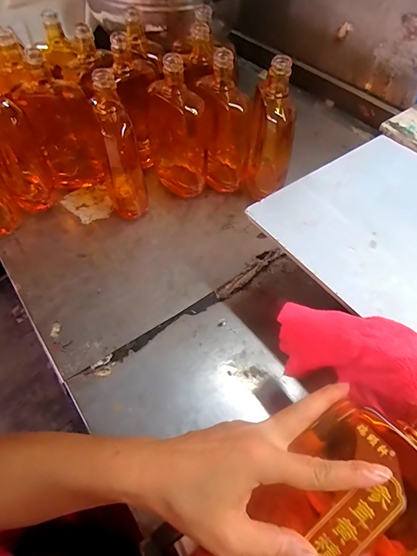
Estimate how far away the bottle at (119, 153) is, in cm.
46.8
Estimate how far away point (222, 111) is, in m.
0.476
